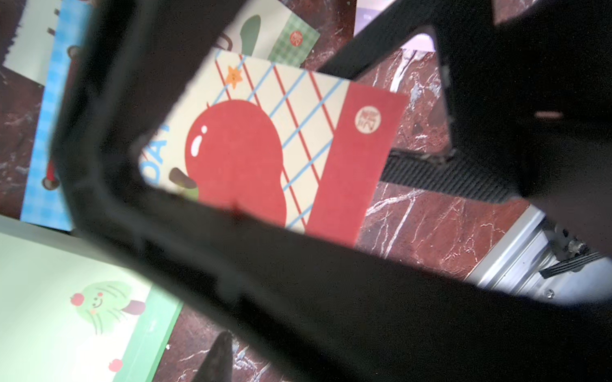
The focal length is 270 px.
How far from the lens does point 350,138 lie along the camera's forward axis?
0.296 feet

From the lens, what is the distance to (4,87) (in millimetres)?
108

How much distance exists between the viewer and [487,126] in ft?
0.280

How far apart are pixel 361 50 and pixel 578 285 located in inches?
14.43

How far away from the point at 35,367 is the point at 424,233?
25.5cm

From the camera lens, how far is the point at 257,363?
0.624 feet

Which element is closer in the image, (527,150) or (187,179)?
(527,150)

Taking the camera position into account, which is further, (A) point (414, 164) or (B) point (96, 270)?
(B) point (96, 270)

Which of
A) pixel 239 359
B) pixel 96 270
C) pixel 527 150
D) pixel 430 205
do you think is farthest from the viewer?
pixel 430 205

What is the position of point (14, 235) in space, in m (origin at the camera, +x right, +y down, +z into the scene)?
(-0.133, 0.019, 0.109)

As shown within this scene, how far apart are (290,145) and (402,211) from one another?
144 millimetres

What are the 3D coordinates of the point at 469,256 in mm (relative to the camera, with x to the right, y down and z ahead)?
(139, 53, 254)

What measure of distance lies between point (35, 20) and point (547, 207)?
200 mm

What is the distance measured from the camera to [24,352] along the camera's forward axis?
0.390 feet

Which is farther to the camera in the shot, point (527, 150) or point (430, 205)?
point (430, 205)

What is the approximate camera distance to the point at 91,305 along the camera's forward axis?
127mm

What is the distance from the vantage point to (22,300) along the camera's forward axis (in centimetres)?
11.4

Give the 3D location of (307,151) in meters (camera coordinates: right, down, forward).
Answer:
(0.000, -0.013, 0.095)

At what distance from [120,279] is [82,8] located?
0.390 ft

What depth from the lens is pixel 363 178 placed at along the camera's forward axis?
0.092m

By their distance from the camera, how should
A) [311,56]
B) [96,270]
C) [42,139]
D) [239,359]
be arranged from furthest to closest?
[239,359] → [311,56] → [96,270] → [42,139]

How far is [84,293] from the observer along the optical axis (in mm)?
125

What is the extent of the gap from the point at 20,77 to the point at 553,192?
199 millimetres
